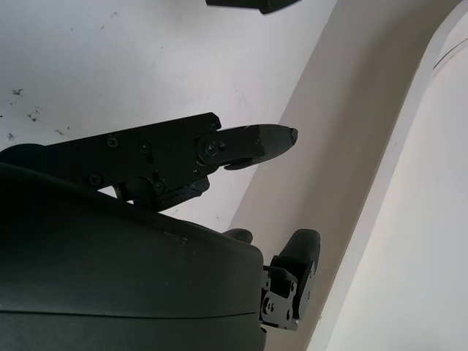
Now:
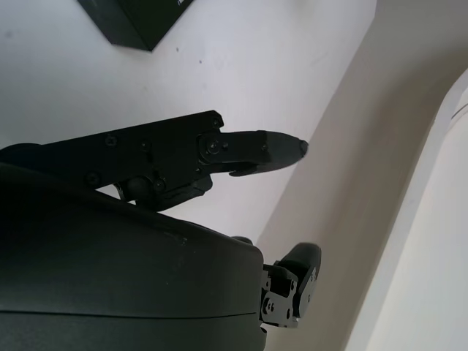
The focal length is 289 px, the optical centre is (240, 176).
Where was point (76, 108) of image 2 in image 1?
[44, 35]
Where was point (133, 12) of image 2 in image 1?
out of view
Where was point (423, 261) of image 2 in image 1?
[405, 205]
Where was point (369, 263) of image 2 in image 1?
[353, 209]
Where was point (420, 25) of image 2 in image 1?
out of view
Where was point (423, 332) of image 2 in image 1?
[402, 270]
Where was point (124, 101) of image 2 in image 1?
[96, 32]
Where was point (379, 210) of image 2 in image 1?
[364, 159]
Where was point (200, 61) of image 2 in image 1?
out of view
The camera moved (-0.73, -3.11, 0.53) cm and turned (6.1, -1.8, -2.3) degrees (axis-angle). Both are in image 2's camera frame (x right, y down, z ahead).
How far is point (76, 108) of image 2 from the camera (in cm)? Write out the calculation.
Same point in image 1: (44, 35)
Lens distortion: small
Corrected for the turn = (44, 35) rotated by (-6.1, 1.8, 2.3) degrees = (70, 67)
Disparity in y = 67 - 108 = -41 px
Pixels from centre = 67 - 176 = -109 px
Depth = (focal length * move down - pixels from centre * move ahead) / disparity = (289 * (-3.11) - (-109) * 0.53) / (-41) = (-898.79 - (-57.77)) / (-41) = -841.02 / (-41) = 20.5 cm
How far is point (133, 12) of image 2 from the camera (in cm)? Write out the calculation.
Same point in image 1: out of view, so can't triangulate
Depth ≈ 16.9 cm
